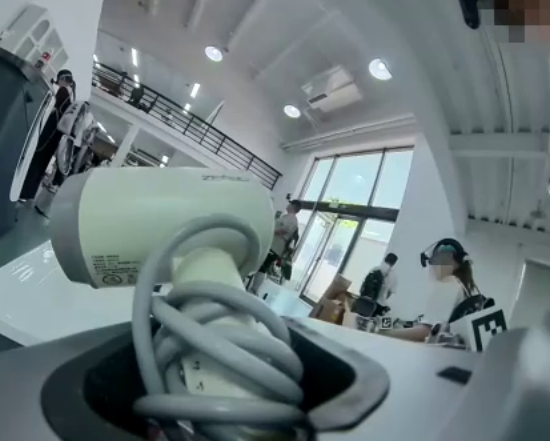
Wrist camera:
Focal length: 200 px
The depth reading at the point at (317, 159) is 6.9 metres.
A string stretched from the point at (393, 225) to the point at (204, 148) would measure 5.5 metres.
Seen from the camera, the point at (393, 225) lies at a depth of 4.3 metres.
